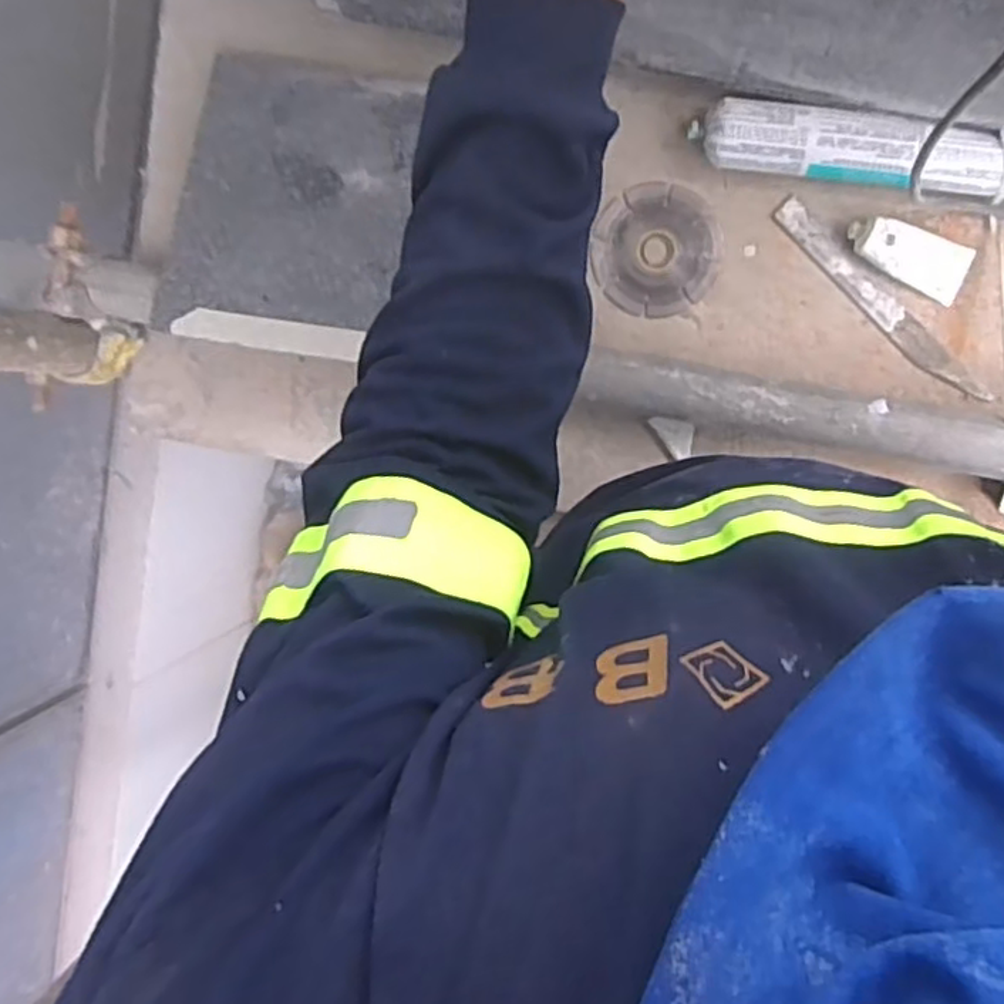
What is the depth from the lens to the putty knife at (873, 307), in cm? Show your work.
Edges: (785, 199), (980, 402)
True span parallel to the image plane ≈ 22.8 cm
Span in the image = √((980 - 785)² + (402 - 199)²) = 281 px
Focal length ≈ 830 px
Distance = focal length × true span / span in the image = 830 × 22.8 / 281 = 67.3 cm
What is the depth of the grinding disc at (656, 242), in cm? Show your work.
Edges: (655, 181), (655, 319)
True span parallel to the image plane ≈ 11.4 cm
Span in the image = 319 - 181 = 138 px
Distance = focal length × true span / span in the image = 830 × 11.4 / 138 = 68.6 cm
